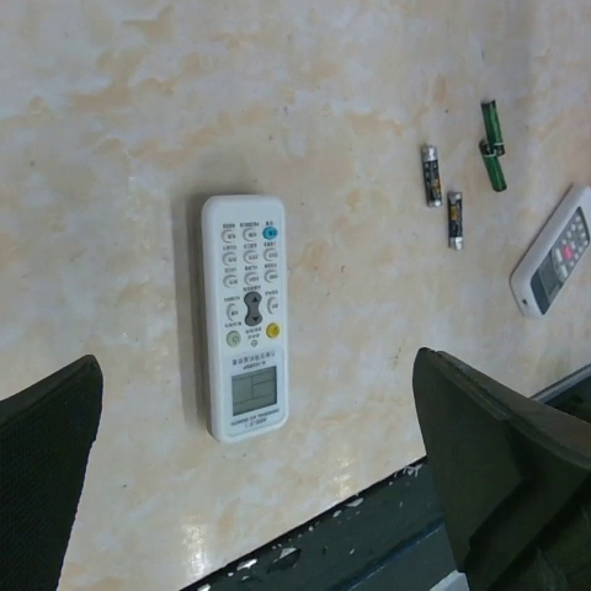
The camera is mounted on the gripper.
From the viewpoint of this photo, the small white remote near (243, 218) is 0.271m away.
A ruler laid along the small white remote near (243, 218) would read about 0.129m.
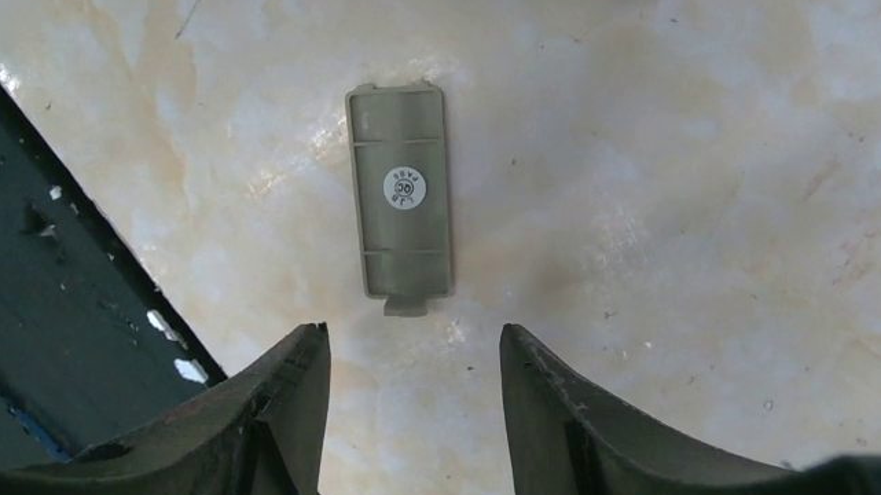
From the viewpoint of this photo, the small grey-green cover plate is 0.149m away.
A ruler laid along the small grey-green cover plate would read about 0.061m.
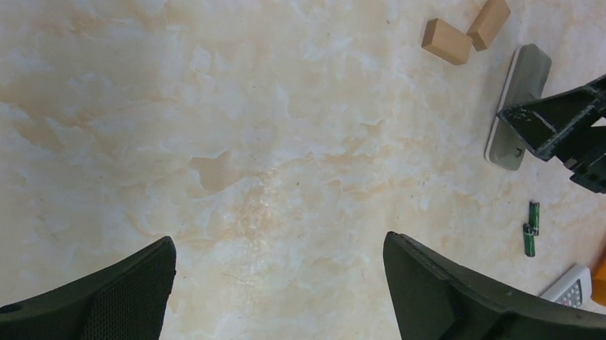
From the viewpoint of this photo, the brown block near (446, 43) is 0.328m away.
